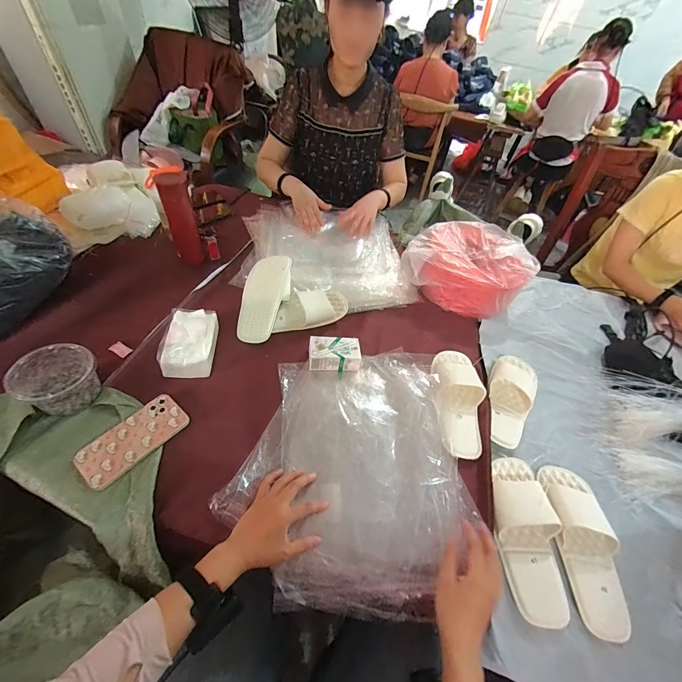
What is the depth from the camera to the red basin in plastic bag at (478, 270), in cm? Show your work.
Opposite edges: (403, 267), (539, 267)
Actual size parallel to the image plane ≈ 37.9 cm
Size in pixels = 539 - 403 = 136 px
Focal length ≈ 310 px
Distance from the camera = focal length · actual size / size in pixels = 310 · 37.9 / 136 = 86.4 cm
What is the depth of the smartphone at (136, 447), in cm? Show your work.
Opposite edges: (81, 478), (178, 405)
Actual size parallel to the image plane ≈ 20.7 cm
Size in pixels = √((178 - 81)² + (478 - 405)²) = 121 px
Distance from the camera = focal length · actual size / size in pixels = 310 · 20.7 / 121 = 53.0 cm
